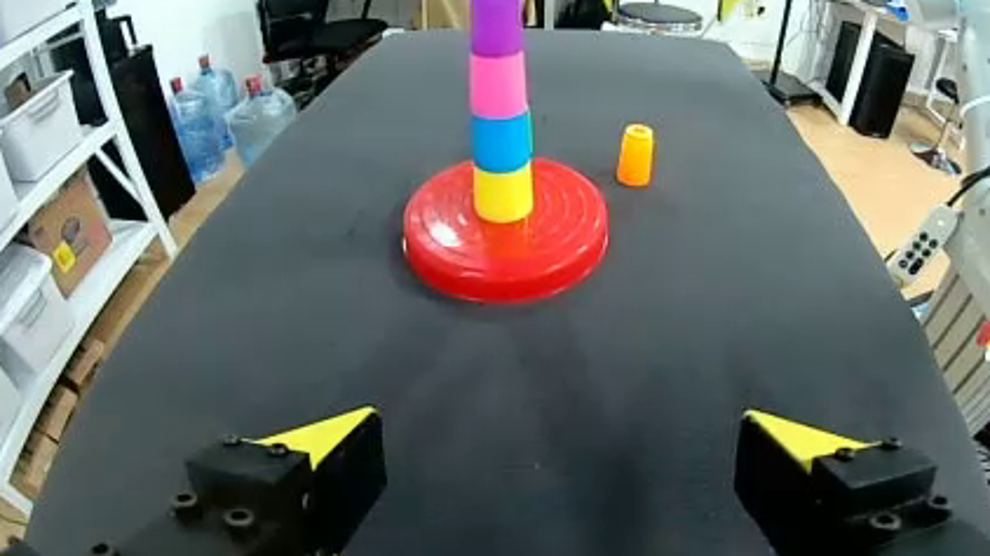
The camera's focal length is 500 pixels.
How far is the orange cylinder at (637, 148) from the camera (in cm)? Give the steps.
Real size ≈ 6.2 cm
Edges: (632, 187), (641, 124)
Size in pixels = √((641 − 632)² + (187 − 124)²) = 64 px
Distance from the camera = focal length × real size / size in pixels = 500 × 6.2 / 64 = 48.4 cm
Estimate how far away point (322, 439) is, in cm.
8.9
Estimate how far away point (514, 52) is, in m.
0.319
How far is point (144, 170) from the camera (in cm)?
145.7
